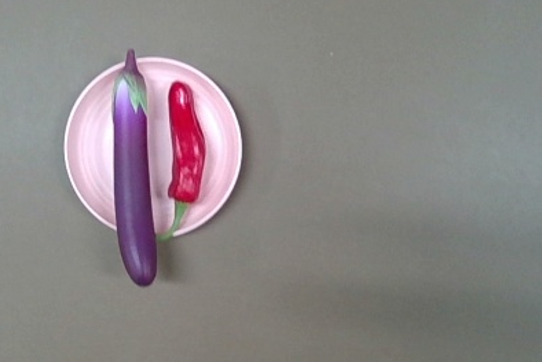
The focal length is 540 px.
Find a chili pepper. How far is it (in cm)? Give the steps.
Location: (187, 136)
Edges: (180, 223), (189, 87)
Apparent span = sqrt((189 - 180)^2 + (223 - 87)^2) = 136 px
Real span: about 15.1 cm
Distance from the camera = focal length * real span / apparent span = 540 * 15.1 / 136 = 60.0 cm
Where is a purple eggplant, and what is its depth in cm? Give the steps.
Location: (135, 226)
Edges: (125, 61), (139, 284)
Apparent span = sqrt((139 - 125)^2 + (284 - 61)^2) = 223 px
Real span: about 24.0 cm
Distance from the camera = focal length * real span / apparent span = 540 * 24.0 / 223 = 58.1 cm
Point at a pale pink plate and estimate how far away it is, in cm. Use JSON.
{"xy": [90, 125], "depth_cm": 61.0}
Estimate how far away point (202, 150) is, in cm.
58.4
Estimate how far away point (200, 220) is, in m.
0.60
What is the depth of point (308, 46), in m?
0.60
